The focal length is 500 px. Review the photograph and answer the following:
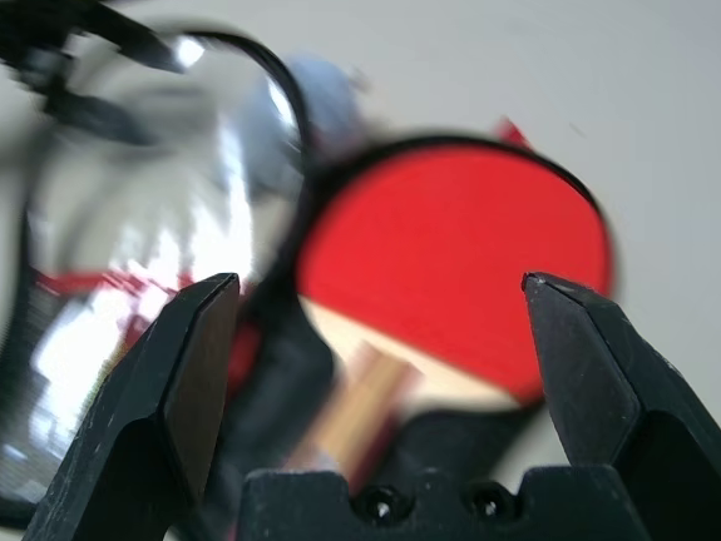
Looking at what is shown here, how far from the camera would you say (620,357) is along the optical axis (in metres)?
0.086

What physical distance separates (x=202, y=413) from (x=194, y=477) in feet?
0.037

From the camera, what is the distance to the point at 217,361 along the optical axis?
0.101 metres

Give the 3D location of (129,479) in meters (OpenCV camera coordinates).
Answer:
(-0.034, 0.030, 0.071)

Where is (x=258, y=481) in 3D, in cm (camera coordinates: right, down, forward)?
(-1.3, 2.7, 6.2)

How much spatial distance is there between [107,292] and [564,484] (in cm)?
27.8

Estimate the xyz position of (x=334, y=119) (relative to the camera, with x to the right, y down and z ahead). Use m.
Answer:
(-0.015, -0.088, 0.284)

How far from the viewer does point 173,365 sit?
81mm

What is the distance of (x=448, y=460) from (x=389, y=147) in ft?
0.660

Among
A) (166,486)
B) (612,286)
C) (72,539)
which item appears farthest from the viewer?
(612,286)

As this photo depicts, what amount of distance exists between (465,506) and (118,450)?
0.048 metres

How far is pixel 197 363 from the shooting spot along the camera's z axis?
8.9 cm

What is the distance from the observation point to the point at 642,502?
82mm

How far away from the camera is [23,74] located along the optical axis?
0.293 meters

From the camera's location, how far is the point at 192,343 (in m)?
0.088

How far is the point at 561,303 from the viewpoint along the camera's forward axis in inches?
4.14

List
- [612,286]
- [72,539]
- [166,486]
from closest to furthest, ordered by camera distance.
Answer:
[72,539], [166,486], [612,286]

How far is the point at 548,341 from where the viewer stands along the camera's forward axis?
0.111 metres

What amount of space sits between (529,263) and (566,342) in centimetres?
16.6

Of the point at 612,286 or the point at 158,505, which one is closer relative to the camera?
the point at 158,505

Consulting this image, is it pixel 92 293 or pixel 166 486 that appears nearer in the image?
pixel 166 486

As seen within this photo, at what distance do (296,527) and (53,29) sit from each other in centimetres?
33.7
